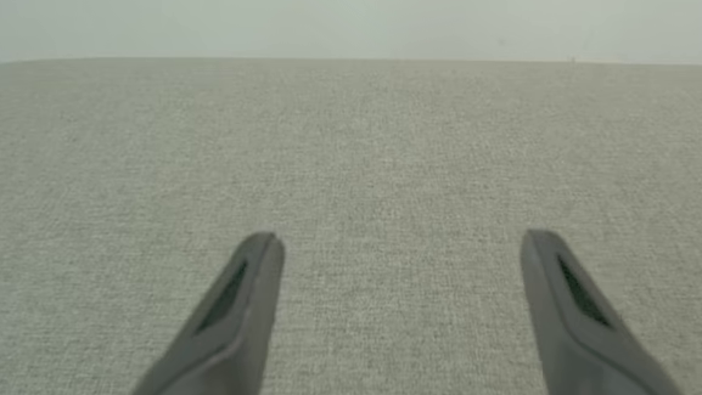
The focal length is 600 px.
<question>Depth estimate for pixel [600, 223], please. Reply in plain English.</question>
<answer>The estimated depth of pixel [600, 223] from the camera is 0.262 meters.</answer>
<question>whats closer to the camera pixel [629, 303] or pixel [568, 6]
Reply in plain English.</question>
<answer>Of pixel [568, 6] and pixel [629, 303], the one nearer the lens is pixel [629, 303].</answer>
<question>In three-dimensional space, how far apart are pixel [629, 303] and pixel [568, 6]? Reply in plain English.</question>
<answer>Measured in 3D, the distance from pixel [629, 303] to pixel [568, 6] is 0.495 meters.</answer>
